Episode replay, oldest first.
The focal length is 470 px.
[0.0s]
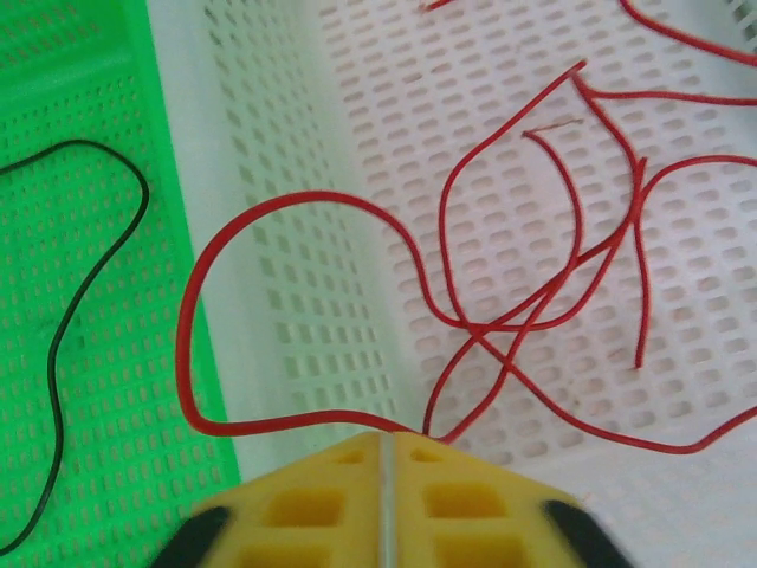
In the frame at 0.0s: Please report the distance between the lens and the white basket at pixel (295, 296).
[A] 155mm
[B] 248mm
A

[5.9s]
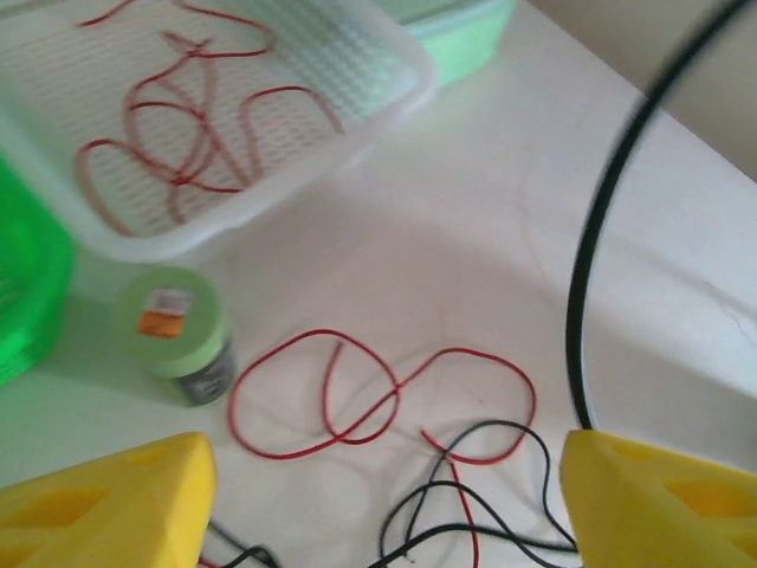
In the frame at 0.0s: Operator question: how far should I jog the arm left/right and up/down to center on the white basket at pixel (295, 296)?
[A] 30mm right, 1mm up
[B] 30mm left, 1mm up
B

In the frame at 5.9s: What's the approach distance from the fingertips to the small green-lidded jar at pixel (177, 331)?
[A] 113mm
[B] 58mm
A

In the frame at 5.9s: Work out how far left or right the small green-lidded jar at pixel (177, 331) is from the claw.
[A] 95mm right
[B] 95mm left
B

